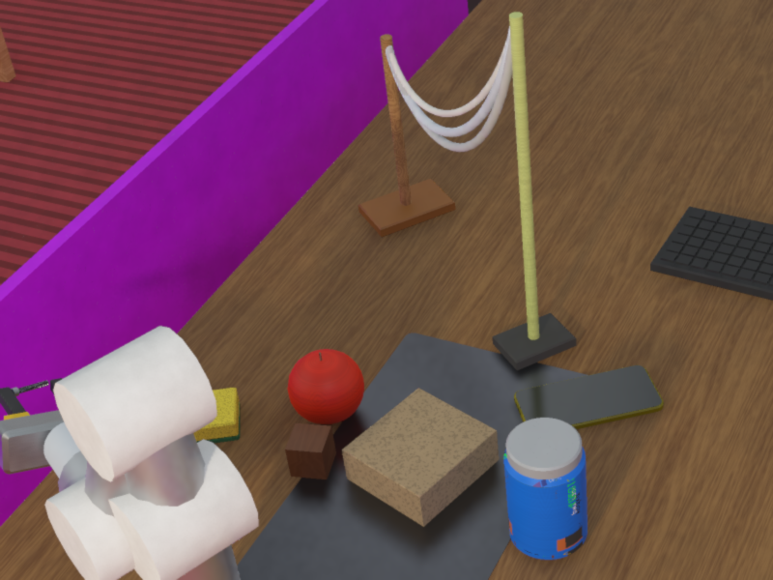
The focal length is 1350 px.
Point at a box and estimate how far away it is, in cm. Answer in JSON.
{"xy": [420, 455], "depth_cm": 136.9}
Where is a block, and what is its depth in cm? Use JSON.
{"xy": [310, 450], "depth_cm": 139.8}
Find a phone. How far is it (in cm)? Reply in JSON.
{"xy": [592, 398], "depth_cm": 145.9}
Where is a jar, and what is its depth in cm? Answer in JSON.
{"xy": [546, 488], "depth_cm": 123.3}
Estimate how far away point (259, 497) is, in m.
1.410
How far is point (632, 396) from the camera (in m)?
1.455
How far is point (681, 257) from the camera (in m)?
1.625
